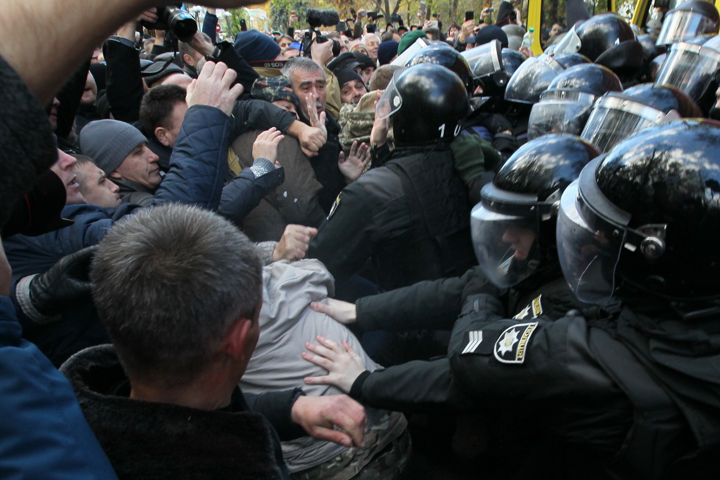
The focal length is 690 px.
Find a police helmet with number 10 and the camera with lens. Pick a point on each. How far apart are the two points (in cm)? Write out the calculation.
Police helmet with number 10: pixel (424, 104), depth: about 204.8 cm
Camera with lens: pixel (174, 23), depth: about 224.9 cm
Gap in the image plane: about 87.3 cm
Depth gap = 224.9 - 204.8 = 20.1 cm
Straight-line distance = sqrt(gap in the image plane^2 + depth gap^2) = sqrt(87.3^2 + 20.1^2) = 89.6 cm
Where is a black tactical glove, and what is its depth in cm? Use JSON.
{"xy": [55, 286], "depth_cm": 127.3}
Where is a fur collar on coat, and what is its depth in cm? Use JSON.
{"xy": [172, 432], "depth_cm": 92.7}
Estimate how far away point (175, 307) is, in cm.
95.3
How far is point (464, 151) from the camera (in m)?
2.063
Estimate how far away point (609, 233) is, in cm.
125.4
